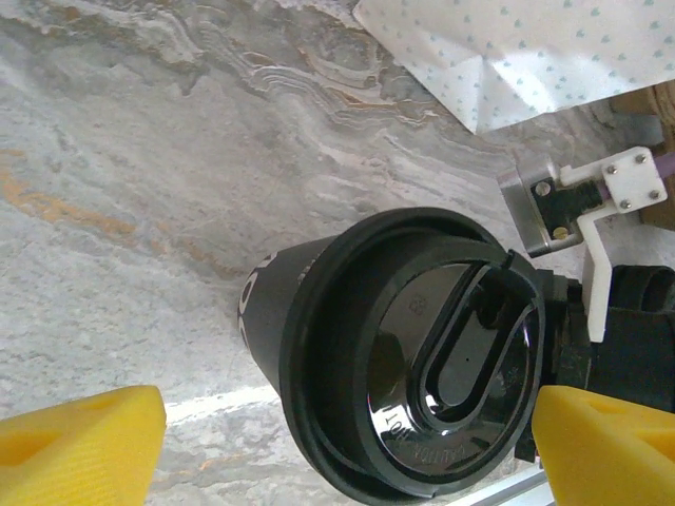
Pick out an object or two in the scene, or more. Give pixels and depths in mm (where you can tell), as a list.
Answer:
- lid (442,369): 126 mm
- cup (276,316)

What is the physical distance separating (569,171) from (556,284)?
67 millimetres

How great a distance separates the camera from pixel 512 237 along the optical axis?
30.0 centimetres

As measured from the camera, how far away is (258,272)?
0.636ft

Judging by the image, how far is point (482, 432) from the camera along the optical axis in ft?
0.459

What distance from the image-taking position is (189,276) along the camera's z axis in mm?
195

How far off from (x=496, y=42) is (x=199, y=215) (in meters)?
0.161

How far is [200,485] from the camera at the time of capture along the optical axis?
0.657 ft

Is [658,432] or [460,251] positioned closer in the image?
[658,432]

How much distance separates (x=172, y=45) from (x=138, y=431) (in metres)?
0.172

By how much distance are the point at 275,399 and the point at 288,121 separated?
0.478ft

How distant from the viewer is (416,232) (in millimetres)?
128

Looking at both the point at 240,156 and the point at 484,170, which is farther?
the point at 484,170

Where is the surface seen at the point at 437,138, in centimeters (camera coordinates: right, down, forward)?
(6.0, -7.3, 26.4)

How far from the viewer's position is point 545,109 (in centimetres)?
21.7

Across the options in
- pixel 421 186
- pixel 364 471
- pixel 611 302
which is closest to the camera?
pixel 364 471

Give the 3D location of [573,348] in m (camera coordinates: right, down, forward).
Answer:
(0.086, 0.035, 0.152)

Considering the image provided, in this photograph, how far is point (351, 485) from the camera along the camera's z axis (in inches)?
4.42
